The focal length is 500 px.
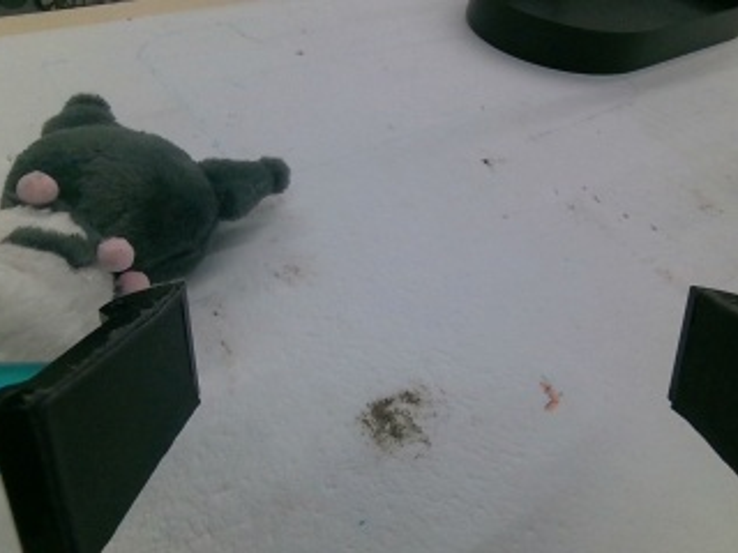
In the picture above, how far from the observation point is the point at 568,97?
32.8 cm

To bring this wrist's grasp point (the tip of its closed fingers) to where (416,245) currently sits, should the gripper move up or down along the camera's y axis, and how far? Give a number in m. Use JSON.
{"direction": "up", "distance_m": 0.021}

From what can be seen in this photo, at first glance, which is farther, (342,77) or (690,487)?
(342,77)

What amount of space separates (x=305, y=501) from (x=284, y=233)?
113mm

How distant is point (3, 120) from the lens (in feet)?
0.849

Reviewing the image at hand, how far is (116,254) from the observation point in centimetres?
14.5

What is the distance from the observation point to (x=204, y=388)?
16.7 centimetres

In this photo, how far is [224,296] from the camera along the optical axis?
0.635 feet

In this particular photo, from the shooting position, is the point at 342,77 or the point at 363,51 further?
the point at 363,51

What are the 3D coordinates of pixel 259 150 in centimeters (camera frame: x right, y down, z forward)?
(-5.6, -6.5, 25.9)

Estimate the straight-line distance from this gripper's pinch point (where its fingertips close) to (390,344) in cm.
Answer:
7.4

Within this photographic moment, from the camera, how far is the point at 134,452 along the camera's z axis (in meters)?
0.072

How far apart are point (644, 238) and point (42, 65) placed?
1.142 ft

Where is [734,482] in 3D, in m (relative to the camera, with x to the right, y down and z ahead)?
(0.119, 0.067, 0.159)

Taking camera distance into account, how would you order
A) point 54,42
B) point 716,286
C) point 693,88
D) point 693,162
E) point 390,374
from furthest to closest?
point 693,88
point 54,42
point 693,162
point 716,286
point 390,374

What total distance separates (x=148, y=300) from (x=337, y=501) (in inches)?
3.57

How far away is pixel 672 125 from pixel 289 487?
1.041ft

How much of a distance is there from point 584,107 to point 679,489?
24.7 centimetres

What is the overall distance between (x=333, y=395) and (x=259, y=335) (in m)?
0.036

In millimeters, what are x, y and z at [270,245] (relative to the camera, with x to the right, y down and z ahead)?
(-41, -13, 214)

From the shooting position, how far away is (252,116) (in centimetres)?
28.0

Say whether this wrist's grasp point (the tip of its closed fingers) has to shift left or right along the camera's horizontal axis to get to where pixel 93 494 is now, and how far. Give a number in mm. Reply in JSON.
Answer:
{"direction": "left", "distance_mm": 47}

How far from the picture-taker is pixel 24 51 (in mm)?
308

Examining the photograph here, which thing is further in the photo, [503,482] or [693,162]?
[693,162]

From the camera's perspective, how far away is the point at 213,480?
148 millimetres

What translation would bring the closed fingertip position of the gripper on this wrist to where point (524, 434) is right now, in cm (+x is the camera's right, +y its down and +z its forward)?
(3.9, 4.5, 5.1)

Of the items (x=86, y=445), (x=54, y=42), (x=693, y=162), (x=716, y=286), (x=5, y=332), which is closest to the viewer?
(x=86, y=445)
